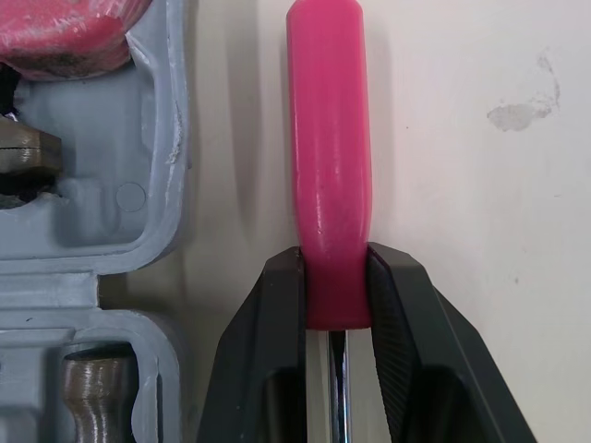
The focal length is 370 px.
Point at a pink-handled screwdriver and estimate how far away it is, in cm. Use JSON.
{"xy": [329, 137], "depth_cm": 8.9}
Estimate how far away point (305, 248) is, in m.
0.091
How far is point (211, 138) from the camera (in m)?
0.104
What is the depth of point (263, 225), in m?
0.102
